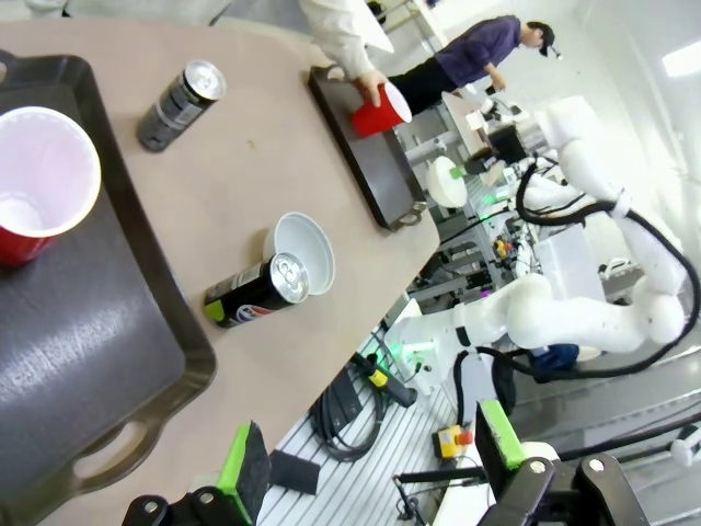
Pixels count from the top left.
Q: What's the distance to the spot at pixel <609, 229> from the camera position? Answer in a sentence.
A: From the lens, the spot at pixel <609, 229> is about 3264 mm away.
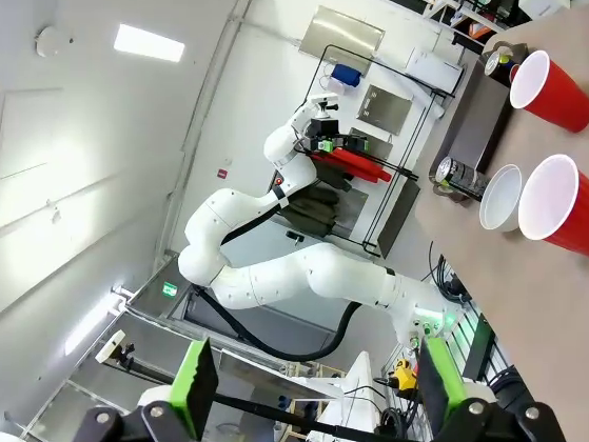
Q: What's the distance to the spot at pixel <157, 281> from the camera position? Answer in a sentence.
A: From the lens, the spot at pixel <157, 281> is about 4213 mm away.
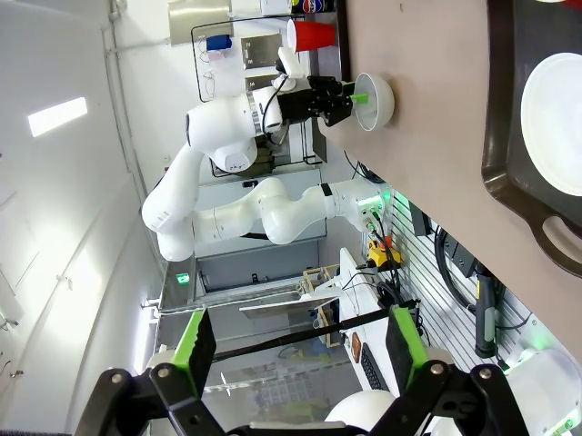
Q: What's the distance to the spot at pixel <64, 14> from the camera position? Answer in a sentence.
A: From the lens, the spot at pixel <64, 14> is about 2247 mm away.
